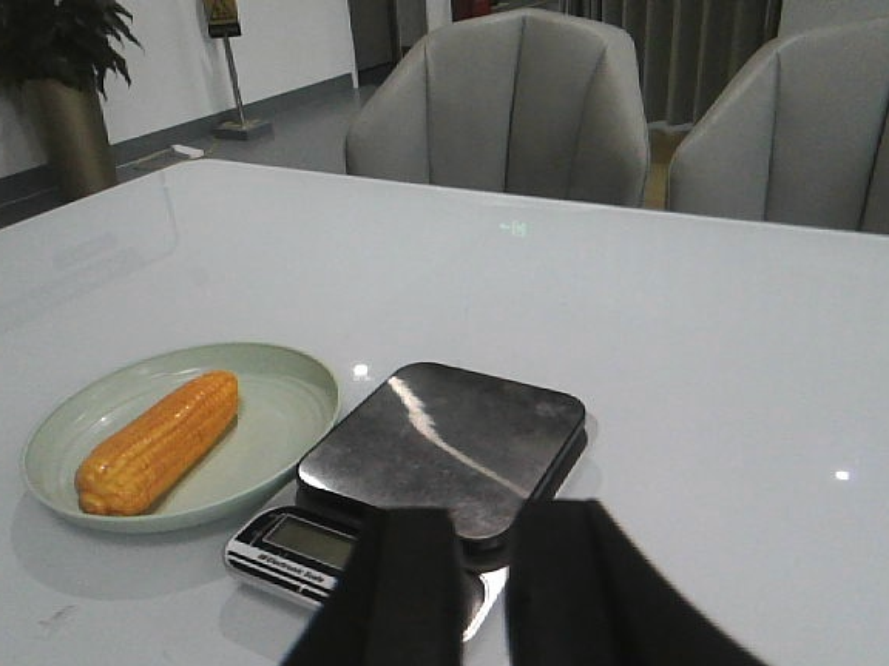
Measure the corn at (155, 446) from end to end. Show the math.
True size: about 13.0 cm
Edges: (86, 511), (233, 375)
Size in pixels = sqrt((233 - 86)^2 + (511 - 375)^2) = 200 px
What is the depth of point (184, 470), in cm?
48.8
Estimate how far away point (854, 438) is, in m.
0.499
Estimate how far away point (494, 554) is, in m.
0.383
